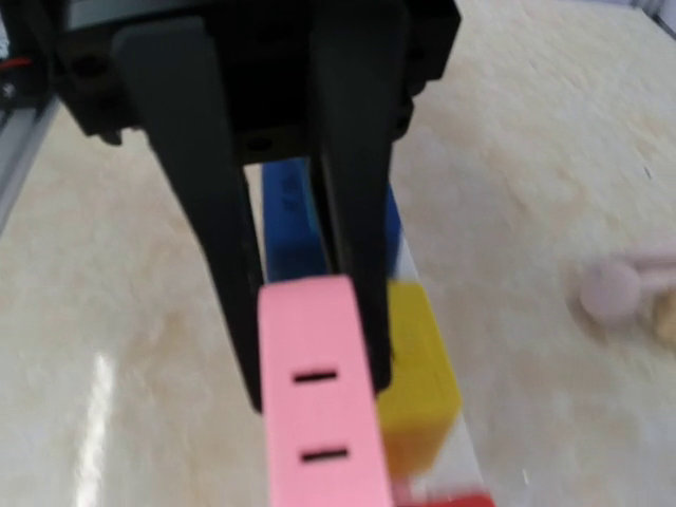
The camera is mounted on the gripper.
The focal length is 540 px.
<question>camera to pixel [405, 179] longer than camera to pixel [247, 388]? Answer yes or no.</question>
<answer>yes</answer>
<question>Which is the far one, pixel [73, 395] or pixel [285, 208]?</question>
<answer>pixel [73, 395]</answer>
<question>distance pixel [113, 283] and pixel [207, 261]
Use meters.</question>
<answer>0.24</answer>
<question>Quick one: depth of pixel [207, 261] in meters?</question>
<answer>0.10</answer>
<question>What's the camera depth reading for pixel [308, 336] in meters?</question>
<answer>0.09</answer>
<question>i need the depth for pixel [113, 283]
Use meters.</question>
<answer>0.31</answer>
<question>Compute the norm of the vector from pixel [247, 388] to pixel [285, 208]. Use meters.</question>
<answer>0.13</answer>
